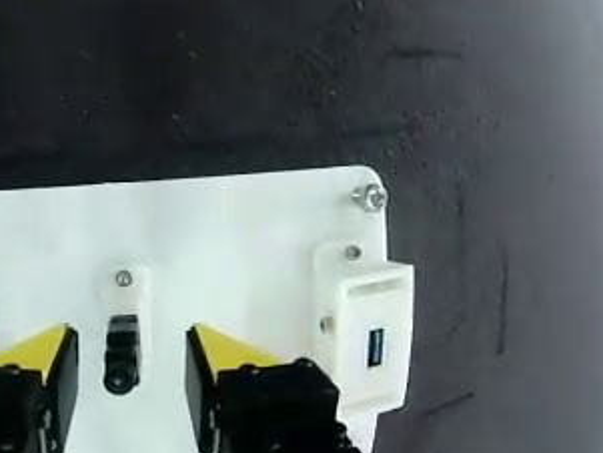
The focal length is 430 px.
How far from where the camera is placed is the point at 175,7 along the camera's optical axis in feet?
0.434

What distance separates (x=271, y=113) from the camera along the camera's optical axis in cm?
14.6

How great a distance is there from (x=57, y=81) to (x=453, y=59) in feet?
0.553

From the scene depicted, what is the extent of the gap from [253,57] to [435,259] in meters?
0.110

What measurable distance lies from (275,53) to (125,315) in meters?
0.104

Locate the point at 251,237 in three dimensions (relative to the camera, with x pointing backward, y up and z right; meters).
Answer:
(-0.137, -0.003, -0.016)

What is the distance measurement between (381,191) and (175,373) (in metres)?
0.091

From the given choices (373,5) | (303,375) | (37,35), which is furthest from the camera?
(373,5)

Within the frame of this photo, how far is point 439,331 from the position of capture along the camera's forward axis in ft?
0.593

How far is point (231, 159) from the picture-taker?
14.2 cm

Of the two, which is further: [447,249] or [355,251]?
[447,249]

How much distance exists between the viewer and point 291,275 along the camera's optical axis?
0.143 metres

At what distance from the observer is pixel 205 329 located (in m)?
0.104

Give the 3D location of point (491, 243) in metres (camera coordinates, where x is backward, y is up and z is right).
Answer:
(-0.190, -0.010, 0.093)

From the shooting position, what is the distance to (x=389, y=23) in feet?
0.542

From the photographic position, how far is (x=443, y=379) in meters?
0.185

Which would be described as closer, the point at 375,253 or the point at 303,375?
the point at 303,375
